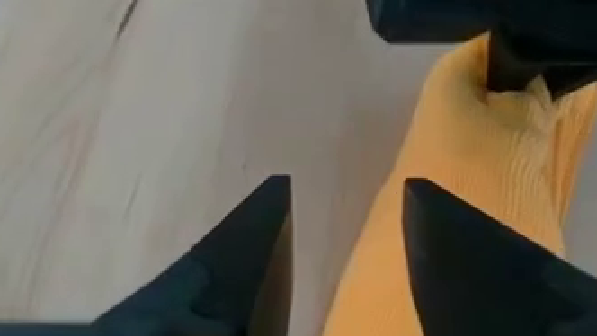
lens-to-point x=128, y=191 distance (centimetres): 21.3
point x=223, y=35 z distance from camera (centimetres): 24.5
point x=128, y=191 / point x=286, y=101 distance (centimetres): 7.3
camera depth of point x=464, y=207 (centimetres): 9.3
Euclidean distance point x=425, y=81 to point x=569, y=4 (centimetres): 10.7
estimated depth of point x=223, y=182 (centimetres): 22.3
